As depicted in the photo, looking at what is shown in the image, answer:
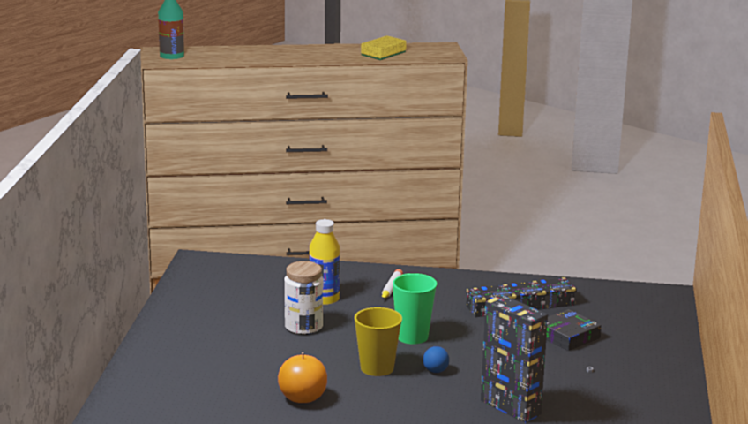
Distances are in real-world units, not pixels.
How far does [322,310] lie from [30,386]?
1.765 ft

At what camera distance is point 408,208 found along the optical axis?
14.540 ft

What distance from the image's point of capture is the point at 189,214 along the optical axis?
4.357 metres

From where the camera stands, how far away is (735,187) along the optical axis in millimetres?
2441

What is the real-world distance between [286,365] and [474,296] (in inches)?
17.67

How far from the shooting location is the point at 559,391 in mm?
2512

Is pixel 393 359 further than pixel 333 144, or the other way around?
pixel 333 144

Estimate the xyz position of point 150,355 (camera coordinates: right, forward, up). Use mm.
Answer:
(-371, 2601, -238)

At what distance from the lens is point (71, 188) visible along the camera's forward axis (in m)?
2.515

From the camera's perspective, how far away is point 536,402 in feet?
7.951

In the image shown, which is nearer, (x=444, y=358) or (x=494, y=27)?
(x=444, y=358)

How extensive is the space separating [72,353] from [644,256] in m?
2.786

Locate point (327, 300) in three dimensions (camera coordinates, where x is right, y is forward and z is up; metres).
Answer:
(-0.082, 2.790, -0.158)

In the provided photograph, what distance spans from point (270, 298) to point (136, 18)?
3802mm

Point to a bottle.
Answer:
(326, 260)

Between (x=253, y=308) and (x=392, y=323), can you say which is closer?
(x=392, y=323)

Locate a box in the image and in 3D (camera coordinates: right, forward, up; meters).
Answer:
(572, 329), at (0.336, 2.658, -0.200)

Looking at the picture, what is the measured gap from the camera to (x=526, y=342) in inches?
93.36

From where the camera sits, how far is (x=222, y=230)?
4.389 m
